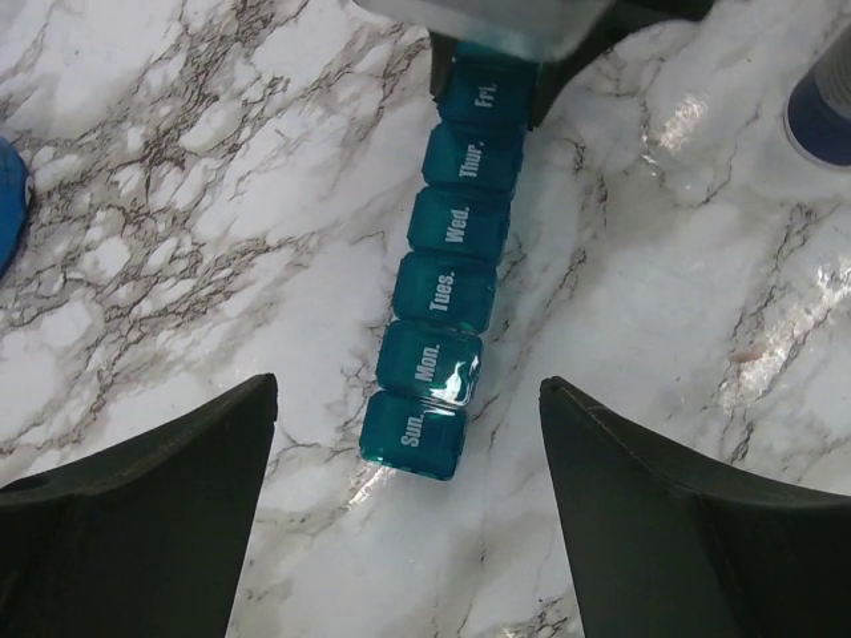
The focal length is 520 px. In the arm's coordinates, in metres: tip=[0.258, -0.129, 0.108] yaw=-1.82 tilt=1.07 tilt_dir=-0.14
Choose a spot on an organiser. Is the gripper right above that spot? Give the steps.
Organiser: at (430, 358)
Going straight down, the gripper lands at: (439, 398)
Error right in the picture: about -0.004 m
Error up in the picture: about 0.016 m
Picture right, in the arm's axes = (cos(yaw), sin(yaw)) = (cos(-1.82), sin(-1.82)) = (-0.247, -0.969)
Picture up, in the arm's axes = (-sin(yaw), cos(yaw)) = (0.969, -0.247)
Move = error right * picture right + error up * picture up = -0.004 * (-0.247, -0.969) + 0.016 * (0.969, -0.247) = (0.016, 0.000) m
Target = tip + move = (0.258, -0.129) + (0.016, 0.000) = (0.274, -0.129) m
Distance to move = sqrt(0.016^2 + 0.000^2) = 0.016 m
Lined up (within 0.02 m)? 0.016 < 0.02, so yes
